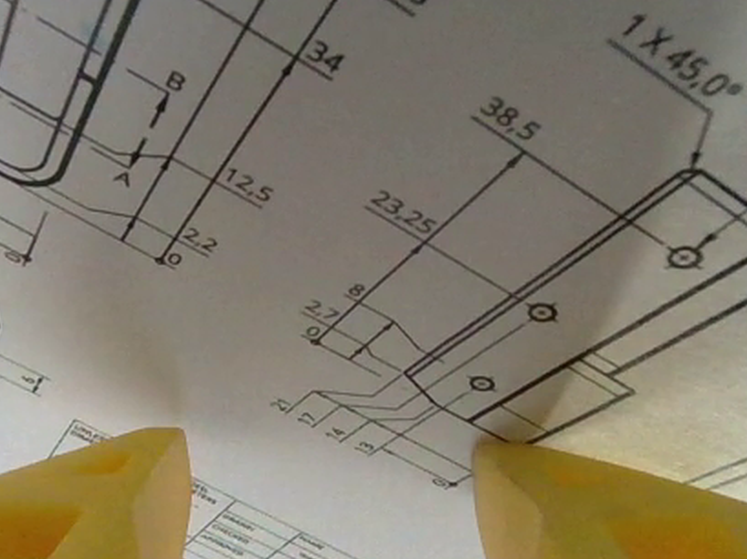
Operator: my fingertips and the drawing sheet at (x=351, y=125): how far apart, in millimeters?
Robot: 52 mm
